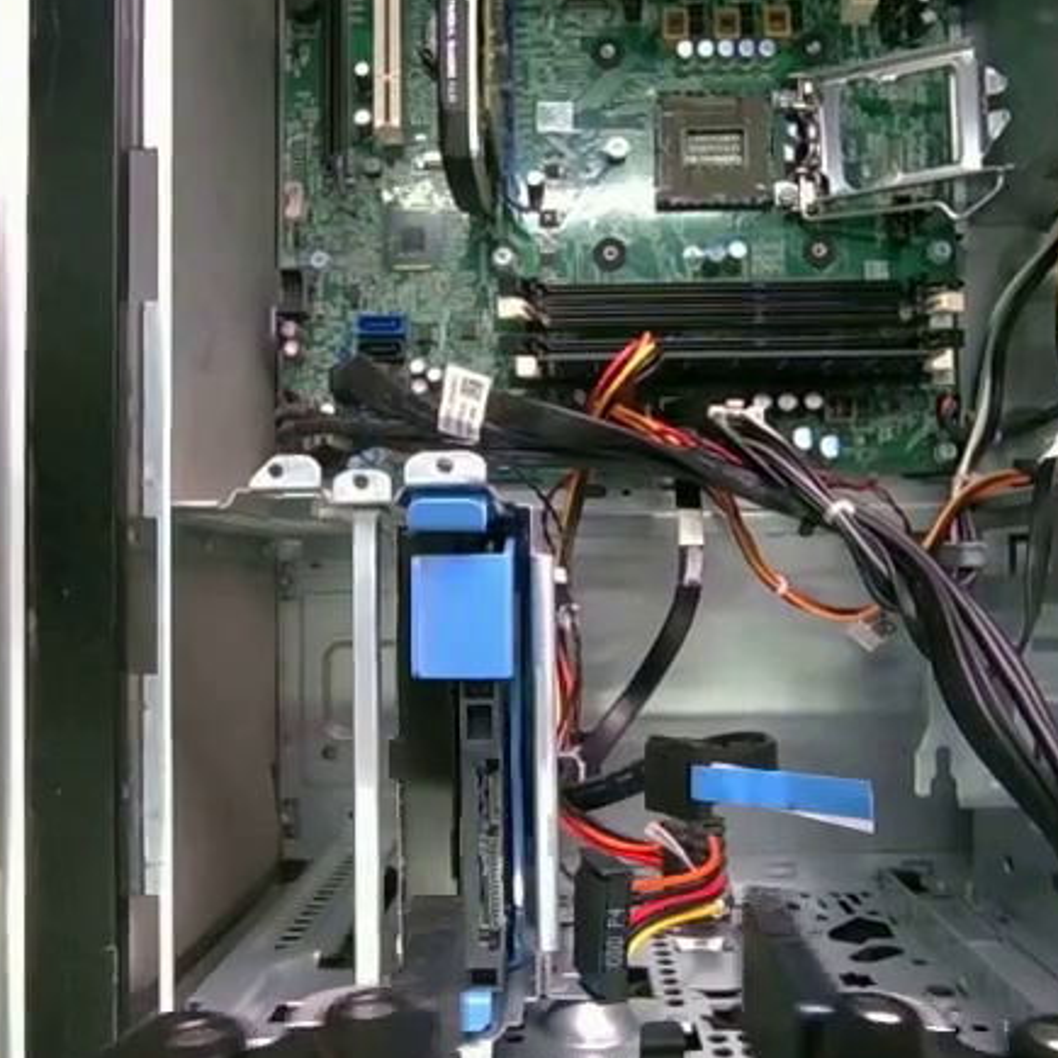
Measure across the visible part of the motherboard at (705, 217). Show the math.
Actual span ≈ 24.1 cm
Opposite edges: (280, 217), (954, 217)
Span in pixels = 954 − 280 = 674 px
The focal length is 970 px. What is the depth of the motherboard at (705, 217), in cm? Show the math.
Distance from the camera = focal length × actual span / span in pixels = 970 × 24.1 / 674 = 34.7 cm
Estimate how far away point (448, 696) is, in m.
0.208
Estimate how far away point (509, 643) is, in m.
0.205
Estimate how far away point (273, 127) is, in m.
0.348
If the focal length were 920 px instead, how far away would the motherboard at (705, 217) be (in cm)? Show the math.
Distance from the camera = focal length × actual span / span in pixels = 920 × 24.1 / 674 = 32.9 cm
